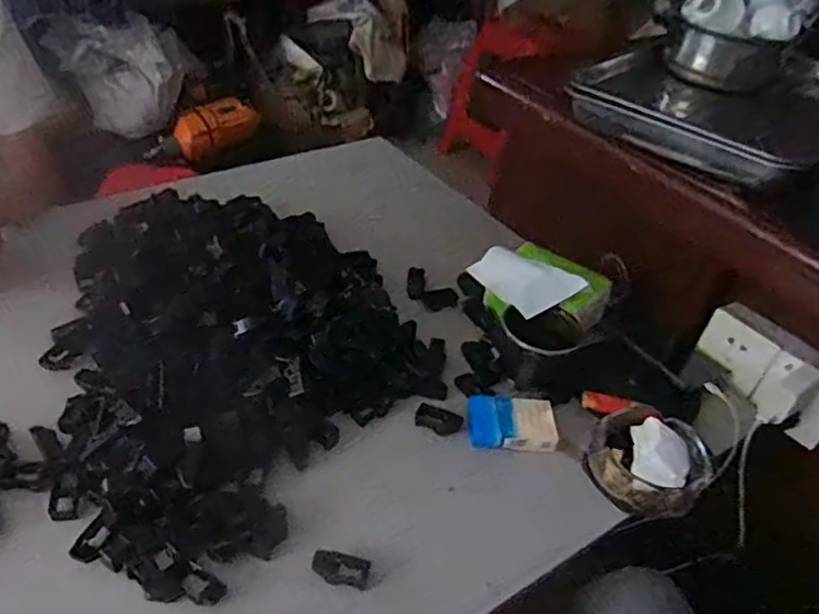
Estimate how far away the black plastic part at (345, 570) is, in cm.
57.7
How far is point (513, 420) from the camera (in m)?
0.703
